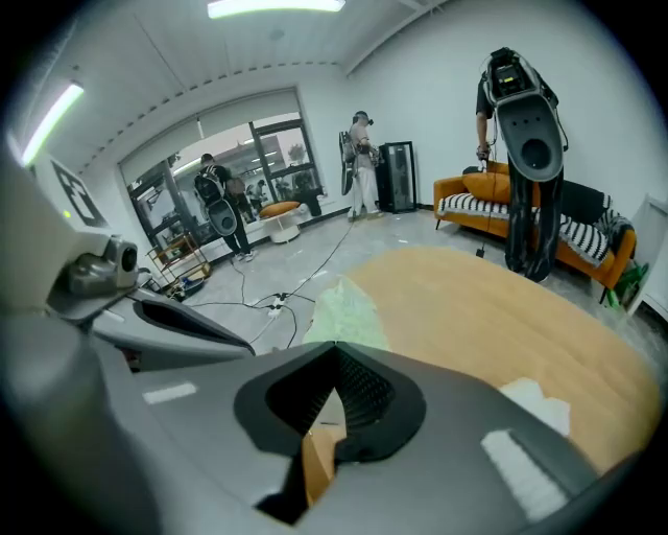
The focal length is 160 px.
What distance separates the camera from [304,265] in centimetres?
156.1

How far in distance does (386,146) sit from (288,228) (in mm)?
1813

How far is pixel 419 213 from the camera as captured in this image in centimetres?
206.8

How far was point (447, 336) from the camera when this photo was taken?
22.9 centimetres

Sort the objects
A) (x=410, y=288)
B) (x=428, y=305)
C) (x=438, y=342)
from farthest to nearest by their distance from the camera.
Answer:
(x=410, y=288)
(x=428, y=305)
(x=438, y=342)

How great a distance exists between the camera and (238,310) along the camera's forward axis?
1.193 meters

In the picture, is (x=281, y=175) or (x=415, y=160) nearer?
(x=415, y=160)

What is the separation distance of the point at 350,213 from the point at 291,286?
1536mm

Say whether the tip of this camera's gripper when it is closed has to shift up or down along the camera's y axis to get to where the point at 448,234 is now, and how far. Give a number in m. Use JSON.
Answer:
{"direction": "up", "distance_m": 0.359}

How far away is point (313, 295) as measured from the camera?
1143 millimetres

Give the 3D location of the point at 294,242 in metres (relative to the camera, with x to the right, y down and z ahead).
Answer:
(-0.571, -0.315, 2.209)

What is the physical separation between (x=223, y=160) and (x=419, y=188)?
3.214m

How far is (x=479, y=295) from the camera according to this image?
270mm

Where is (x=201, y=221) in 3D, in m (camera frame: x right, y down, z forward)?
(-2.260, -0.748, 2.176)

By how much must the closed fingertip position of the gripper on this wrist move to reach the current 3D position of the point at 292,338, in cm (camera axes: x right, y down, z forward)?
(-23.9, 37.4, 75.4)

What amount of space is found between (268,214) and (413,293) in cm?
217.0

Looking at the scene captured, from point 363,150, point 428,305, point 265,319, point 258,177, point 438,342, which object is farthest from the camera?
point 258,177

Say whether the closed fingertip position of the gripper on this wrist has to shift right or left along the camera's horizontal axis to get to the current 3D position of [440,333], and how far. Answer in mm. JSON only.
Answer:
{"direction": "right", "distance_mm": 196}

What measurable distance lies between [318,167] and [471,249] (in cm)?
261.7

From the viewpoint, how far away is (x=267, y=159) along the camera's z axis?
2.346 meters

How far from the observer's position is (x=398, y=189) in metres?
2.108

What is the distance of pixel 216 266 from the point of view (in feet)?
7.535

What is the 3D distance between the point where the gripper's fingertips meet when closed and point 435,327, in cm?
24.9

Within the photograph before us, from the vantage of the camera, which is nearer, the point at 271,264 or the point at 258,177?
the point at 271,264

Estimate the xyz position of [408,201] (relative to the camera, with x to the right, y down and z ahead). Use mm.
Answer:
(1115, -965, 2173)

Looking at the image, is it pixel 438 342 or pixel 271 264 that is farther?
pixel 271 264

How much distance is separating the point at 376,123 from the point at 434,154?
1.192 metres
